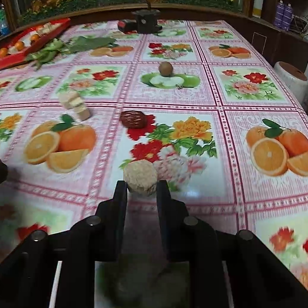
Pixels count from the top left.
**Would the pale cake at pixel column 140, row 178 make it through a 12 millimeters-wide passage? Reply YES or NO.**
NO

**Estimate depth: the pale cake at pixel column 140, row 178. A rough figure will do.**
12 centimeters

